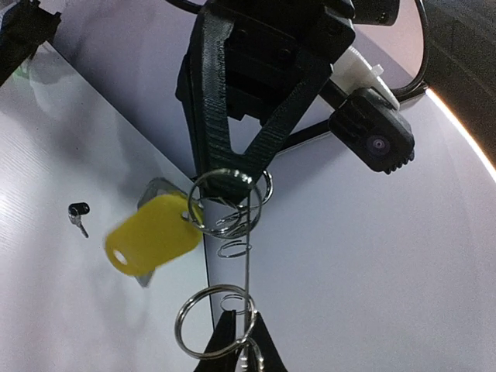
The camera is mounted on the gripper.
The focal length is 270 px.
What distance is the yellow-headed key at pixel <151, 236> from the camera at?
3.5 inches
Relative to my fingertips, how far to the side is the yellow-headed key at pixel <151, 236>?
Left: 1.3 inches
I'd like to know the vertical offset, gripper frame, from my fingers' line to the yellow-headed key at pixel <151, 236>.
Up: 1.3 inches
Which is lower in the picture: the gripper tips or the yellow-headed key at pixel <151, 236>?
The gripper tips
